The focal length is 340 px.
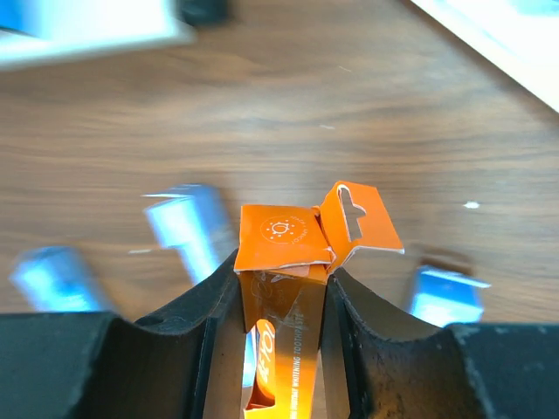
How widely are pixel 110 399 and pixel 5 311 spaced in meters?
0.539

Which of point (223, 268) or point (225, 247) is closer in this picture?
point (223, 268)

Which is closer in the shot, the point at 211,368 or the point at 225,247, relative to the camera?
the point at 211,368

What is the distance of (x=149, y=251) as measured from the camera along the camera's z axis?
1.053 feet

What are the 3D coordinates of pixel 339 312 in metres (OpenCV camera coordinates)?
(0.012, 0.023, 0.080)

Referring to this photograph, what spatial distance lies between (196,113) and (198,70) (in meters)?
0.031

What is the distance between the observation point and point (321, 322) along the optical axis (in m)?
0.093

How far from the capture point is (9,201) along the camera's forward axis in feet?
1.207

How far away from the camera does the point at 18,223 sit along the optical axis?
0.373 meters

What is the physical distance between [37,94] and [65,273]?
0.169 m

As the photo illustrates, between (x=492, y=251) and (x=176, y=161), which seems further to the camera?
(x=176, y=161)

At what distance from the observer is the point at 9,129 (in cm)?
33.5

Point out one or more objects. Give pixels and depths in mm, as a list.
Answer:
- orange toothpaste carton [288,288]: 107 mm

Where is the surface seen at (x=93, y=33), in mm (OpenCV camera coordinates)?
(-136, -128, 240)

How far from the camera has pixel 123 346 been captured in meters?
0.036

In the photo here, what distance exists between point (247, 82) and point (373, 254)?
152mm

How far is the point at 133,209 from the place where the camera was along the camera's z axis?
31.3cm

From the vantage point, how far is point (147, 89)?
10.64 inches
